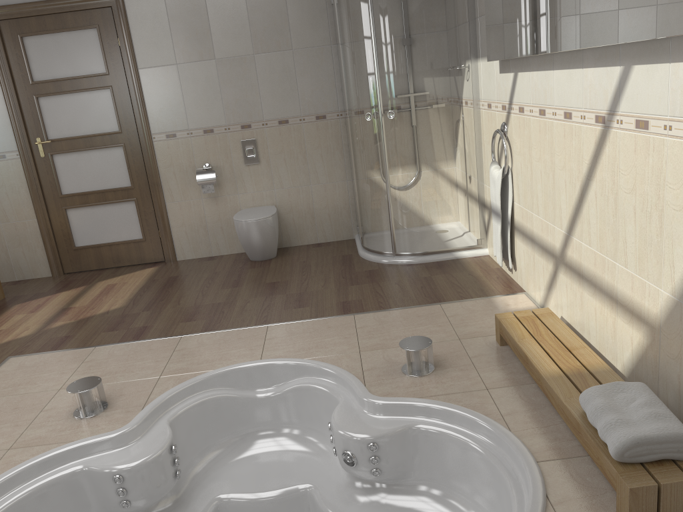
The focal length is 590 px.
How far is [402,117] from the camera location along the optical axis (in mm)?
3939

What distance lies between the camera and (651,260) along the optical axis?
79.0 inches

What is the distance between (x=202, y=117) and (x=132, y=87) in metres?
0.57

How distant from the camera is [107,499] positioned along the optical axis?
2368 millimetres

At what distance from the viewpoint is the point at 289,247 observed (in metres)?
5.02

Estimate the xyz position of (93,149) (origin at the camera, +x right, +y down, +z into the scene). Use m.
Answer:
(-2.01, -0.86, 4.79)

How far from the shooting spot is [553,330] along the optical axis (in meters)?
2.60

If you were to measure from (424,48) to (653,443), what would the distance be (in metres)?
2.86

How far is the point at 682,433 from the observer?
65.6 inches

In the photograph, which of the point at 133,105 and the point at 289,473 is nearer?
the point at 289,473

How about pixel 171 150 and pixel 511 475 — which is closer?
pixel 511 475

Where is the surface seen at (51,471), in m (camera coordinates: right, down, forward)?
(-1.15, 0.85, 2.34)

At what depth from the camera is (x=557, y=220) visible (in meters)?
2.82

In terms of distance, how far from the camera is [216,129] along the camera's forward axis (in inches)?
187

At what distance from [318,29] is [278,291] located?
2.09 meters

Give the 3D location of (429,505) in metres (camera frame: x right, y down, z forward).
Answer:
(0.35, 1.00, 2.37)

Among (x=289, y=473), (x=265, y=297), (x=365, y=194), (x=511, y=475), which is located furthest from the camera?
(x=365, y=194)

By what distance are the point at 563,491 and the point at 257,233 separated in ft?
10.2

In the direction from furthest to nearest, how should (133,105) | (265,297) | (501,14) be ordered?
(133,105)
(265,297)
(501,14)

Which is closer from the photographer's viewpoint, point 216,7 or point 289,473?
point 289,473

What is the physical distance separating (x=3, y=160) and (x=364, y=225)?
9.70 feet

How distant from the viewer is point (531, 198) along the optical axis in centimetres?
314

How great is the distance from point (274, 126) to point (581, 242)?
2878 mm
